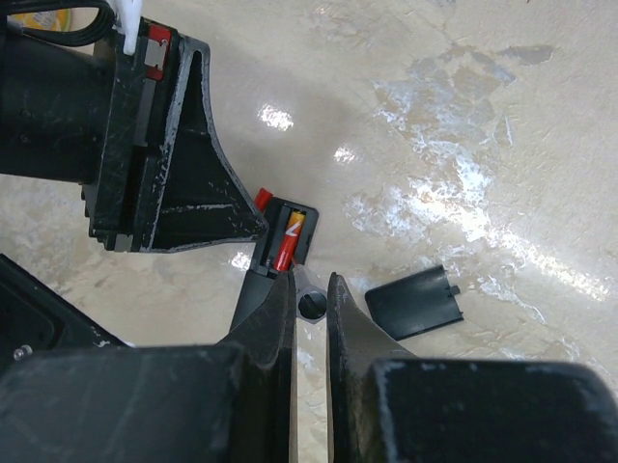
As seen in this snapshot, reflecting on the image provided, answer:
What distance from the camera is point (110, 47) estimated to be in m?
0.144

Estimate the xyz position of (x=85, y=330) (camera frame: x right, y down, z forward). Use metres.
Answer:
(-0.190, 0.077, 0.309)

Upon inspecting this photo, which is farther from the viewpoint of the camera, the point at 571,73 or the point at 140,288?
the point at 140,288

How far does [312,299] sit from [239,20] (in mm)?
251

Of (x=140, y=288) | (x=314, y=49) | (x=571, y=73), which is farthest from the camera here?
(x=140, y=288)

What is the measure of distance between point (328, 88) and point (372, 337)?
0.755 ft

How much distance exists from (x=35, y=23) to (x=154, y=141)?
244 millimetres

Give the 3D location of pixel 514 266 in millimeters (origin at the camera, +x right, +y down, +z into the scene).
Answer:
(128, 19, 245)

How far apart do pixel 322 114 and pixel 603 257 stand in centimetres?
20.7

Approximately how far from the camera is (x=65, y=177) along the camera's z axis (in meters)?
0.159

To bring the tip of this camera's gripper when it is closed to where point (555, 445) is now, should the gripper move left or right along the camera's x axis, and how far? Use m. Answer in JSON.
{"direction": "right", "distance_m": 0.020}

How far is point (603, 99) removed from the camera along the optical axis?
237mm

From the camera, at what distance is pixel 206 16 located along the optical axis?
0.298m

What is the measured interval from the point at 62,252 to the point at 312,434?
254mm

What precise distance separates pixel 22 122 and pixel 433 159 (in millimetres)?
223

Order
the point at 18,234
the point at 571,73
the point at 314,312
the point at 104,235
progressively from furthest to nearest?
the point at 18,234, the point at 571,73, the point at 104,235, the point at 314,312

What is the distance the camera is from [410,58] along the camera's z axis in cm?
26.4

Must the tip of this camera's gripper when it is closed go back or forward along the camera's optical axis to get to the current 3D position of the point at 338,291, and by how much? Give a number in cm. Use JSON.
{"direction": "back", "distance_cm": 3.0}

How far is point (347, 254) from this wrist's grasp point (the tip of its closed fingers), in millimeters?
122

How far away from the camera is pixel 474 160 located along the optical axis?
0.253m

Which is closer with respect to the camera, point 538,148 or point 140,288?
point 538,148

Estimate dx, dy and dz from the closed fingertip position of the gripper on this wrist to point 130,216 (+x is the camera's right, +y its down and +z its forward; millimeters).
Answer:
(-82, -27, 20)

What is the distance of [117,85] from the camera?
0.452 feet

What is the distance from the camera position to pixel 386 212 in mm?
264

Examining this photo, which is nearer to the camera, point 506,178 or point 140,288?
point 506,178

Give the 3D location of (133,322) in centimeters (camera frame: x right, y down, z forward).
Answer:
(-14.7, 6.9, 30.3)

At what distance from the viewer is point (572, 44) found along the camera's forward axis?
0.794 feet
